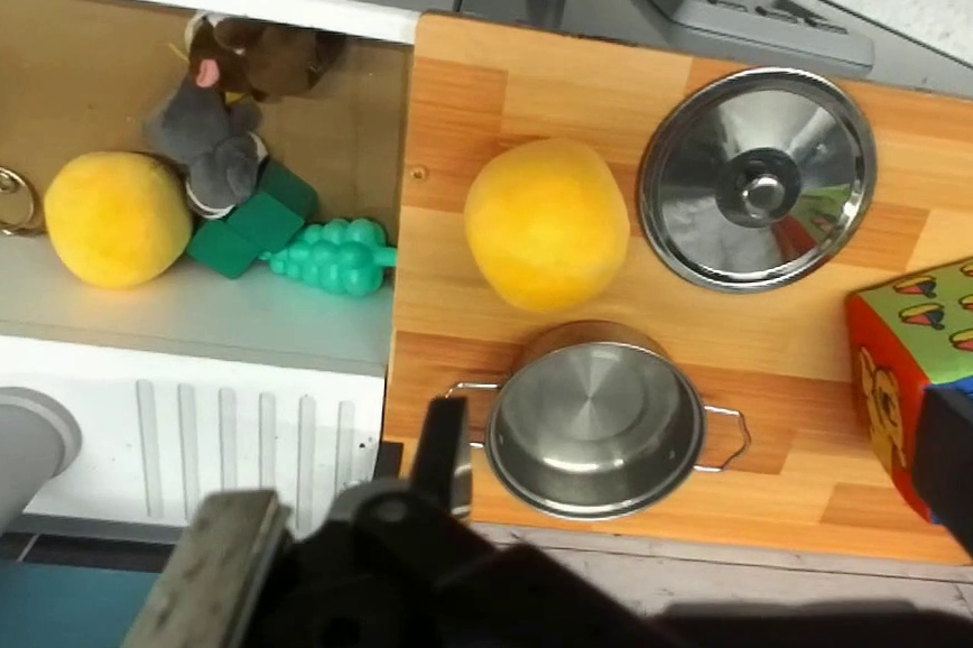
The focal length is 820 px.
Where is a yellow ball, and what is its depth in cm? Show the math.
Location: (118, 219)
Endpoints: (98, 152), (140, 285)
Size in pixels = √((140 − 98)² + (285 − 152)²) = 139 px
Physical size ≈ 6.6 cm
Depth = focal length × physical size / size in pixels = 820 × 6.6 / 139 = 38.9 cm
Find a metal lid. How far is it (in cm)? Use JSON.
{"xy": [759, 181], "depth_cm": 32.9}
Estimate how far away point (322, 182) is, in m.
0.441
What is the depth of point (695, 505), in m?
0.428
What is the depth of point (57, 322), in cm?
38.3
